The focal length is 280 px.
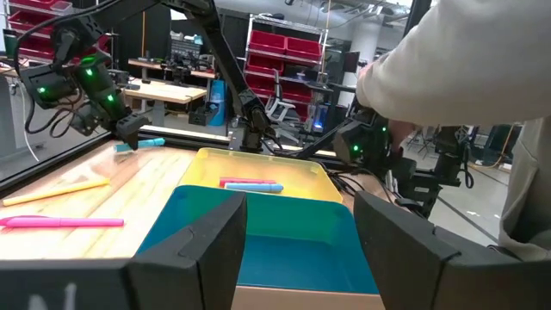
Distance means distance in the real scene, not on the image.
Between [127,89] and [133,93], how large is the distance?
7.8 cm

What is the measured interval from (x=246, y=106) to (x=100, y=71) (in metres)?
0.319

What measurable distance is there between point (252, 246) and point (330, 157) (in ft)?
1.651

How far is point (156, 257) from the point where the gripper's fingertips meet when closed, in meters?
0.063

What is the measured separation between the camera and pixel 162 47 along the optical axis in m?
3.860

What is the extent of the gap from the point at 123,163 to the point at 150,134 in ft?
0.623

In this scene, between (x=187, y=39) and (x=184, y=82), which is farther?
(x=187, y=39)

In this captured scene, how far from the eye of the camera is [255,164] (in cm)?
62.2

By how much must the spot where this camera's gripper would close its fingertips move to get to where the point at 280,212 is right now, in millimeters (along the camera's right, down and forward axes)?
(-6, 64, 312)

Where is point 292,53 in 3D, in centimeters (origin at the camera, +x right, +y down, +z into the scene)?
(19.7, -141.0, 378.6)

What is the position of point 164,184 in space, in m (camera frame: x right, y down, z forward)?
(-0.220, 0.053, 0.536)

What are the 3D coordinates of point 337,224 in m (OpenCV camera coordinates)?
(0.091, 0.102, 0.423)

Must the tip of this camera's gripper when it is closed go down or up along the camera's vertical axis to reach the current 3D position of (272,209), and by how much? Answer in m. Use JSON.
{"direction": "down", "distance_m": 0.059}

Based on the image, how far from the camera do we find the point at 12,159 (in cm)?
219.7

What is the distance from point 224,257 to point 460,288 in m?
0.054

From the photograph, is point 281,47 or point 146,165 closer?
point 146,165

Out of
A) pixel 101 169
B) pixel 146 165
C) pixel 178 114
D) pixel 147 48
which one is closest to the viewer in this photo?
pixel 101 169

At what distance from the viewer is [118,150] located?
639 millimetres

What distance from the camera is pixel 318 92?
12.427 feet

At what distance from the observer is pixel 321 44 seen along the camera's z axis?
151.44 inches

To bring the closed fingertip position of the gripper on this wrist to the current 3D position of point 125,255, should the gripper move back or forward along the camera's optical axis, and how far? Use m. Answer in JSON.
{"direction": "forward", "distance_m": 0.234}

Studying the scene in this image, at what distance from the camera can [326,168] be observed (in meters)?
0.773

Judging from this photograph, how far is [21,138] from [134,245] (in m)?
2.946

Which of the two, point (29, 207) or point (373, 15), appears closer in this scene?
point (29, 207)

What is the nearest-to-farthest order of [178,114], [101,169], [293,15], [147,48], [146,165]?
[101,169]
[146,165]
[178,114]
[147,48]
[293,15]

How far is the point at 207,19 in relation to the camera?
0.596 meters

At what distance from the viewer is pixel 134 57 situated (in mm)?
3706
